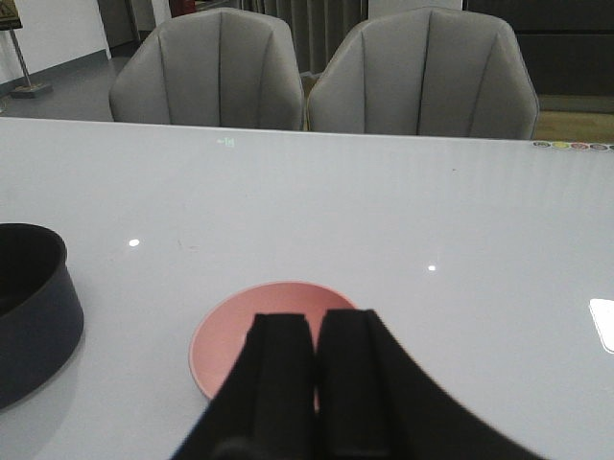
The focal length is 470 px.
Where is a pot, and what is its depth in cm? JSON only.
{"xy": [35, 316], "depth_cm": 37.2}
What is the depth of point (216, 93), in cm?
120.6
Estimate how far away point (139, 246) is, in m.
0.577
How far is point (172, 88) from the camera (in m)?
1.190
